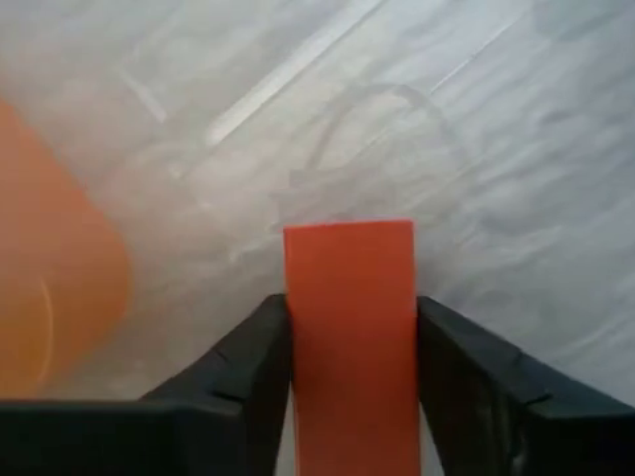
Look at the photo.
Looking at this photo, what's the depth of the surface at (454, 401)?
7.6 cm.
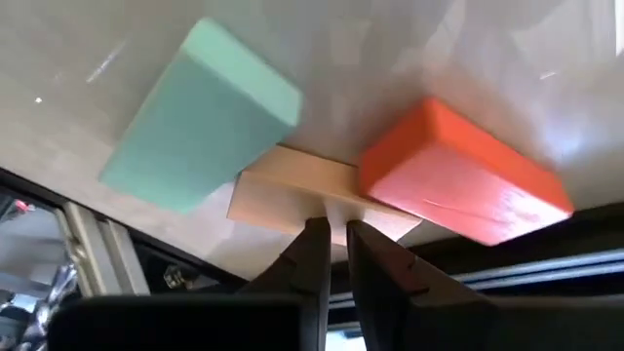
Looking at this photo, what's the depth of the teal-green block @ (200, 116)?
7.3 cm.
